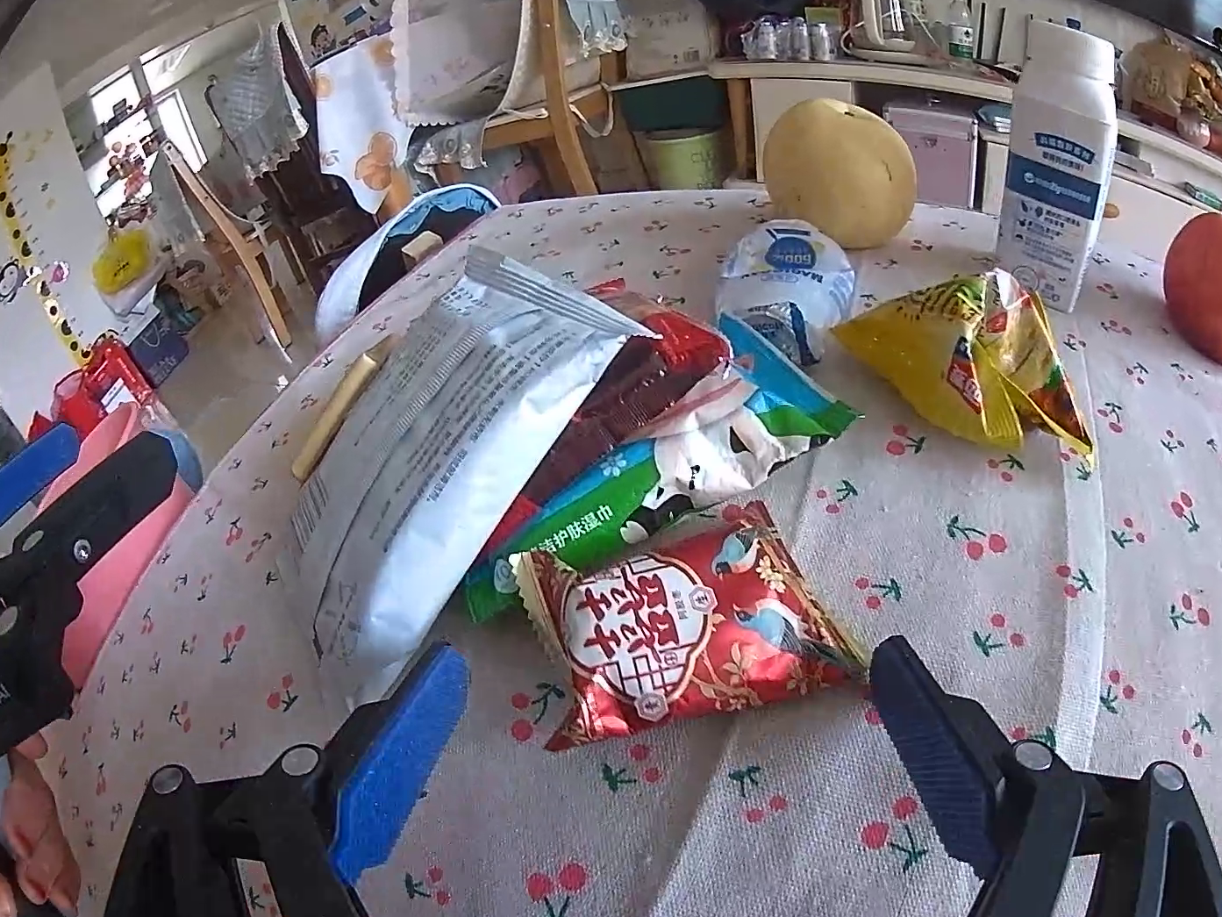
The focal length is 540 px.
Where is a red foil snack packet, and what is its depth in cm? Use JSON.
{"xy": [687, 621], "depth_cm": 11.1}
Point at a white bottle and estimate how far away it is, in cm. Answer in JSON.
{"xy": [1060, 174], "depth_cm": 14.9}
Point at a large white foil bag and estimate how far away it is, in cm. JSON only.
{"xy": [459, 437], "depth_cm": 12.1}
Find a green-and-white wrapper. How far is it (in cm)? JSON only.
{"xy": [661, 481], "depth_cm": 13.6}
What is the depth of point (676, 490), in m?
0.139
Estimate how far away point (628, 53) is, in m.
1.094
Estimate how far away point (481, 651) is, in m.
0.137
